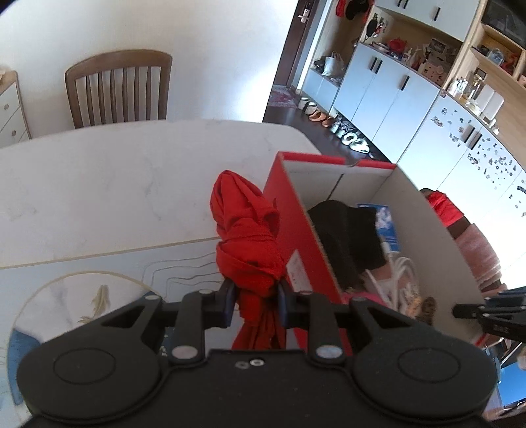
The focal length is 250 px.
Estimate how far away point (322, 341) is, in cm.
6.5
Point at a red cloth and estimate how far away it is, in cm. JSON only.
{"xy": [249, 257], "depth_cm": 12.4}
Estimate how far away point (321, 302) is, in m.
0.093
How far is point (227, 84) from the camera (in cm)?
105.0
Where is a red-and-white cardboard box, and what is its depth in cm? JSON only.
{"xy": [305, 171], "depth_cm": 28.2}
